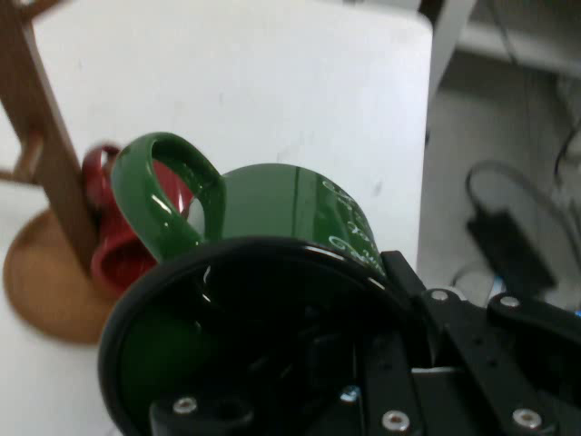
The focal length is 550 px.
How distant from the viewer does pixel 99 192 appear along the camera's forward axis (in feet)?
1.137

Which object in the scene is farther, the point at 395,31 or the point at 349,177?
the point at 395,31

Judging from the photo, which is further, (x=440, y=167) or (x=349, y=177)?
(x=440, y=167)

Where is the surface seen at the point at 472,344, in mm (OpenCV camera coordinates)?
(38, 27, 116)

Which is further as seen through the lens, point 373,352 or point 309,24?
point 309,24

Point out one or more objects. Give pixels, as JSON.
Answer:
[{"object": "green mug", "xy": [273, 232]}]

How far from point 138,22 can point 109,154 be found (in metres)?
0.325

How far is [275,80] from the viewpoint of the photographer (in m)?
0.603

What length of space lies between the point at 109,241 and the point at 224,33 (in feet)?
1.205

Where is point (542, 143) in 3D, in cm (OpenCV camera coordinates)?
(63.7, -18.6, 140.5)

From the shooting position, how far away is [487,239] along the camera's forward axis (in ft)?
3.979

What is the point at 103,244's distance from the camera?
0.350 meters

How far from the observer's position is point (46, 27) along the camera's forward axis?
0.606 meters

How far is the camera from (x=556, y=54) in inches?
46.98

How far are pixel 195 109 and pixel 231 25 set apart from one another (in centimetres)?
13.7

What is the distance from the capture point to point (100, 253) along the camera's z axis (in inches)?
13.94

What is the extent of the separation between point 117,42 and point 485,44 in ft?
2.804

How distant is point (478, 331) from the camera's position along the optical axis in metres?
0.121
